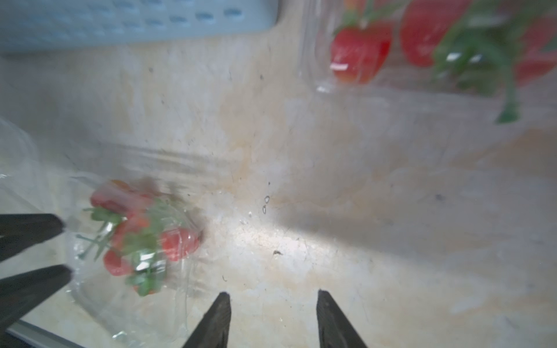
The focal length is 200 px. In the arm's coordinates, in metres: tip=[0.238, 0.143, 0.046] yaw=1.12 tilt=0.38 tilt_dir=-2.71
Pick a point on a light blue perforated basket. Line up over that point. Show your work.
Light blue perforated basket: pixel (82, 27)
Where the gripper would land: (291, 252)
Error right in the picture ~ -0.111 m
Error up in the picture ~ 0.121 m
Picture right, in the arm's axes = (cos(yaw), sin(yaw)) = (cos(1.12), sin(1.12)) = (0.436, 0.900)
Picture up, in the arm's axes = (-sin(yaw), cos(yaw)) = (-0.900, 0.436)
Move = error right * picture right + error up * picture up = -0.111 * (0.436, 0.900) + 0.121 * (-0.900, 0.436) = (-0.157, -0.047) m
New position = tip + move = (0.238, 0.143) + (-0.157, -0.047) = (0.081, 0.096) m
Distance to move = sqrt((-0.157)**2 + (-0.047)**2) = 0.164 m
Lined up before moving (within 0.02 m)? 0.164 >= 0.02, so no
